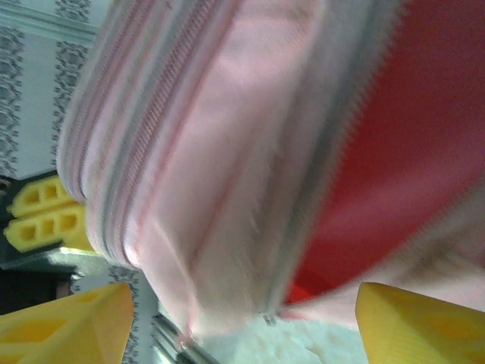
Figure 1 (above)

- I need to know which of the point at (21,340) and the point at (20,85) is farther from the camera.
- the point at (20,85)
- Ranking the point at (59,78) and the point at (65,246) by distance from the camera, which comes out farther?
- the point at (59,78)
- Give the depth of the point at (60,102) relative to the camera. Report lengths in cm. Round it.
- 72 cm
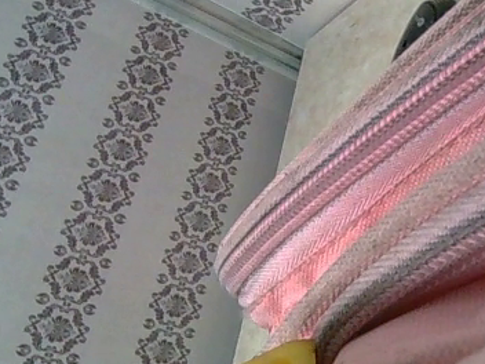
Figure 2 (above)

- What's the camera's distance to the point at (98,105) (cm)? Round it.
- 76 cm
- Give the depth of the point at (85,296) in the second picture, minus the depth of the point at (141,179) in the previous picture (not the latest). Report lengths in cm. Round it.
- 60 cm
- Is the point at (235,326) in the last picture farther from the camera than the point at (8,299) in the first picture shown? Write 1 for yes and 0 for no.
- 1
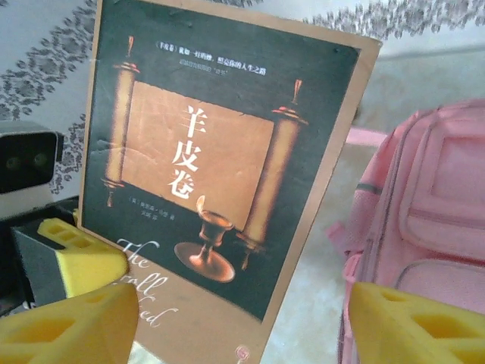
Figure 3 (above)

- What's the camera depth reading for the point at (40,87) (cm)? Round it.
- 56 cm
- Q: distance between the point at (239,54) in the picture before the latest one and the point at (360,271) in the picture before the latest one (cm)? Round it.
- 81 cm
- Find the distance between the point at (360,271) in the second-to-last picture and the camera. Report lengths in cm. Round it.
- 9 cm
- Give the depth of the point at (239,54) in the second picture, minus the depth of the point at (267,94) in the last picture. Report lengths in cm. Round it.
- 74 cm
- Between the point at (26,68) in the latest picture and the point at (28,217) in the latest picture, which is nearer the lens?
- the point at (28,217) in the latest picture
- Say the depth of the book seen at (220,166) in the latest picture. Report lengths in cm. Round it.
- 15 cm
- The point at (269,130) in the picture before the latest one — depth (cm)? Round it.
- 86 cm
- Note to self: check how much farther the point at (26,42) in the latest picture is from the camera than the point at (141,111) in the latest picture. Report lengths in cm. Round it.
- 37 cm
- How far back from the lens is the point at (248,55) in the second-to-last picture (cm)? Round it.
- 88 cm
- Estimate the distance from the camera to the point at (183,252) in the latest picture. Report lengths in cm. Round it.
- 17 cm
